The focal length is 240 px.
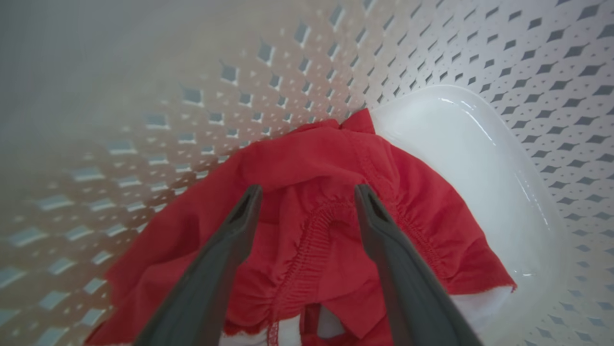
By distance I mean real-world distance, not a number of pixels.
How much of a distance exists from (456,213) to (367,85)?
0.09 meters

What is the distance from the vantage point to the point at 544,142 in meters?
0.15

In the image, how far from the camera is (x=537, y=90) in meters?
0.13

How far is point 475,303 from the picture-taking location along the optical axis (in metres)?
0.13

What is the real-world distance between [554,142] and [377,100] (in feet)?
0.38

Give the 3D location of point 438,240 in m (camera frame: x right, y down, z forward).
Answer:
(0.074, 0.033, 0.131)

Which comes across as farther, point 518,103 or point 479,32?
point 518,103

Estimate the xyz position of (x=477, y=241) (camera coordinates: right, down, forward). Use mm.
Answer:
(99, 34, 134)

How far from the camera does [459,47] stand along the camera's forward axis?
0.444 feet

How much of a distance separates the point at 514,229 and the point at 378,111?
0.445 ft

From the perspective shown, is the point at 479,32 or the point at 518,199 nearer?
the point at 479,32

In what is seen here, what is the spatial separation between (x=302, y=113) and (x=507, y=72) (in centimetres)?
13.2

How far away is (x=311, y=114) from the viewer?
0.429 ft

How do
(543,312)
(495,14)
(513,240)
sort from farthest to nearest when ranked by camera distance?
(513,240), (543,312), (495,14)

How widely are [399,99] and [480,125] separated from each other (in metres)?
0.07

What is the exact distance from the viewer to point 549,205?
15.7 cm

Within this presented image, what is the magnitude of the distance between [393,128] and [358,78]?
60mm

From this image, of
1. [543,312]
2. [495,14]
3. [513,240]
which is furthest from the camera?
[513,240]

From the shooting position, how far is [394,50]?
0.372 feet

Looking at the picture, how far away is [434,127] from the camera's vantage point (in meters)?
0.17

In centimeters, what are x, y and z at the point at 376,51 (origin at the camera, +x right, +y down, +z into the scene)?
(3.2, -6.1, 10.7)

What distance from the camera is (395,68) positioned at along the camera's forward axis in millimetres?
130
